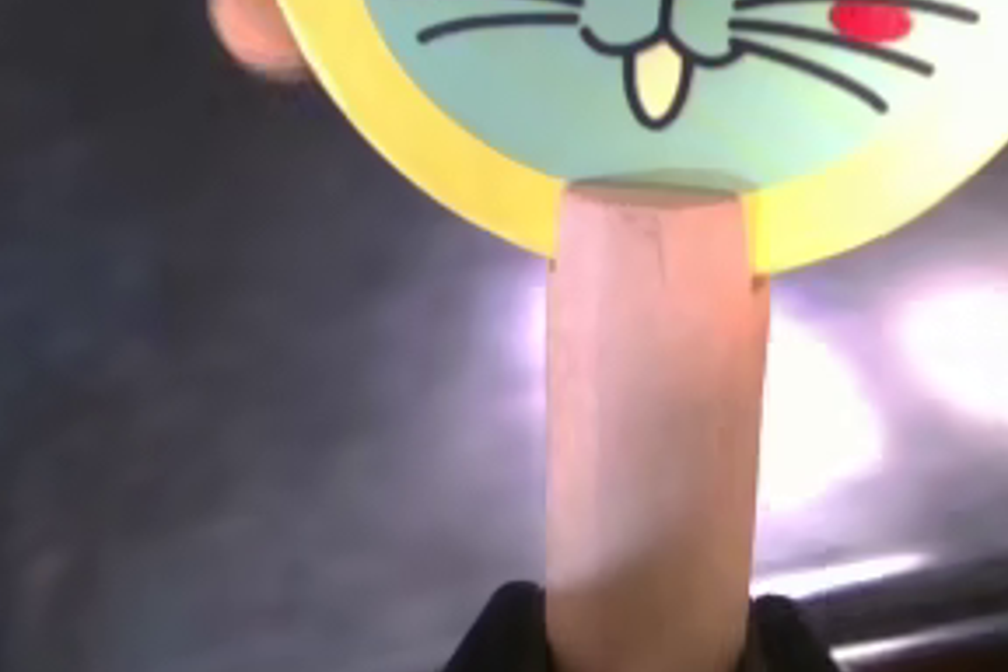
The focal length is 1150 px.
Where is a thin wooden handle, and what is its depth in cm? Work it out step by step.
Pixel: (652, 285)
Edges: (547, 531), (750, 534)
Size in the image = sqrt((750 - 547)^2 + (534 - 531)^2) = 203 px
Physical size ≈ 1.5 cm
Distance = focal length * physical size / size in the image = 1150 * 1.5 / 203 = 8.5 cm
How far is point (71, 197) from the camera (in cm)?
33.0
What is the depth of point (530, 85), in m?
0.077
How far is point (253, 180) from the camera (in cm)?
32.7
